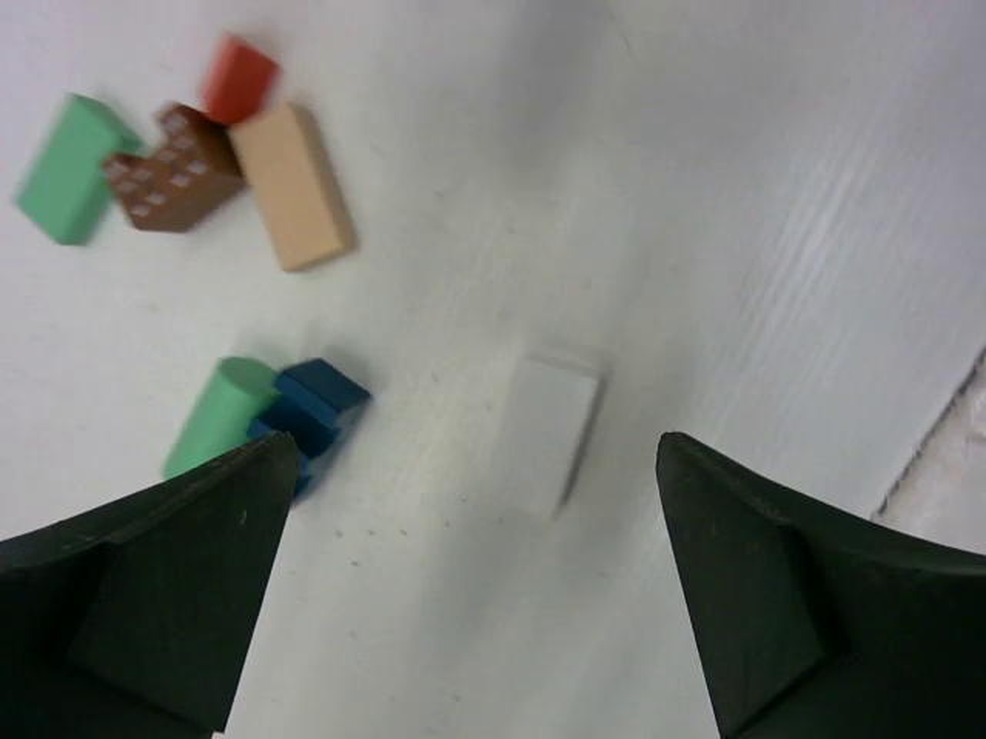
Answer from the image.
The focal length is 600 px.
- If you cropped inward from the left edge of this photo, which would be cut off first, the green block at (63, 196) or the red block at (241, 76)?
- The green block
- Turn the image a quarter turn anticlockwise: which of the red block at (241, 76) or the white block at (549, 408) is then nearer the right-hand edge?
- The white block
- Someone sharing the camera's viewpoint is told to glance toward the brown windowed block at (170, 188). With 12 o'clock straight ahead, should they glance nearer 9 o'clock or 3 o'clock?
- 9 o'clock
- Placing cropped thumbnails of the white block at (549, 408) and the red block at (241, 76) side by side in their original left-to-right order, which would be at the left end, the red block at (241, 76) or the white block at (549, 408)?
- The red block
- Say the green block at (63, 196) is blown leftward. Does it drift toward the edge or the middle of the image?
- The edge
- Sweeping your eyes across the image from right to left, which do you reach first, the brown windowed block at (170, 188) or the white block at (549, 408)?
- The white block
